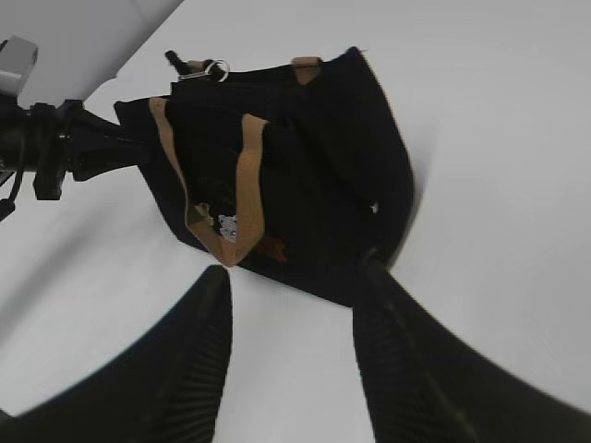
Kindly provide the distance between the bag at <324, 167> and the spot at pixel <574, 178>. Roughly is fine.
=> 0.23 metres
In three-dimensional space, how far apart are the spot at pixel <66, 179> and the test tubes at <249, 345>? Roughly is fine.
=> no test tubes in this image
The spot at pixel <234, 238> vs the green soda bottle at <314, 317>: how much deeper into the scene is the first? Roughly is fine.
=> not in view
